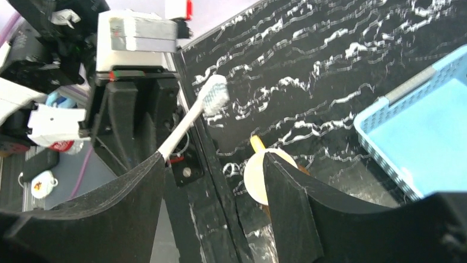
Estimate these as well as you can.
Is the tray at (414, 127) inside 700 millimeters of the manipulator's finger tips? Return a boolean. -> True
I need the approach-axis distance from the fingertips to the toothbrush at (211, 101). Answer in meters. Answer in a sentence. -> Ignoring sideways offset, the toothbrush at (211, 101) is ahead of the fingertips along the approach axis by 0.030 meters.
